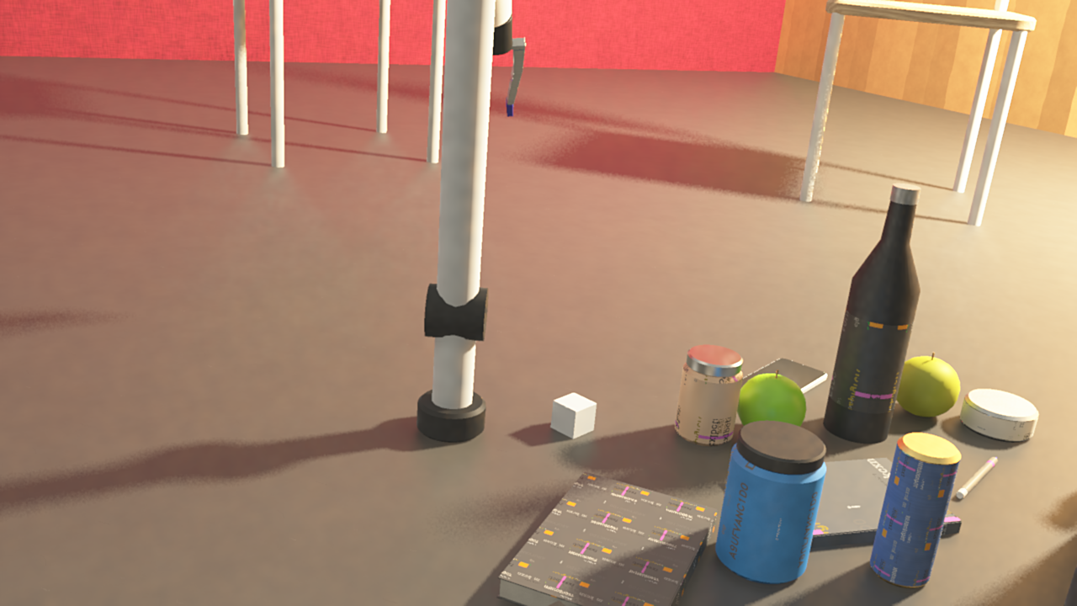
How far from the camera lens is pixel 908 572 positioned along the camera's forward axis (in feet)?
2.861

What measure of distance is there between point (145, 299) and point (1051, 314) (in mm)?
1464

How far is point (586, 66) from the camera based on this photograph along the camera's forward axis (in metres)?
4.620

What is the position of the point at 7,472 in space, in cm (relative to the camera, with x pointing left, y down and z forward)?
(51.3, 16.4, 94.3)

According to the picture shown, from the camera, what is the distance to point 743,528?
0.858 meters

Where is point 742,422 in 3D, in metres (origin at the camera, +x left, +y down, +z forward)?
(-0.238, 0.140, 1.135)

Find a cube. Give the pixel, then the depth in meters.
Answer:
(573,415), 1.091 meters

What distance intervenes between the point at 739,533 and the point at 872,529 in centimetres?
17.0

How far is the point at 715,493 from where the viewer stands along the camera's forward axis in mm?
1012

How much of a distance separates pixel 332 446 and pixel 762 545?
46.0 centimetres

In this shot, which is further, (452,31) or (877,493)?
(877,493)

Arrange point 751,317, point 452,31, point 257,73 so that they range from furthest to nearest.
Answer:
1. point 257,73
2. point 751,317
3. point 452,31

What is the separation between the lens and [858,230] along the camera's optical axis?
2106 millimetres

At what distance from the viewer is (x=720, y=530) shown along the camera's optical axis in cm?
89.0

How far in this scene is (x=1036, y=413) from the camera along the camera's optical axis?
1.186 metres

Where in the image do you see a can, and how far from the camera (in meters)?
[999, 415], 1.173 meters

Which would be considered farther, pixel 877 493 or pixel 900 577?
pixel 877 493

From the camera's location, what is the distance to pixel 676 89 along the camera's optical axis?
13.553ft

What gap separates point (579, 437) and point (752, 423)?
0.268 metres
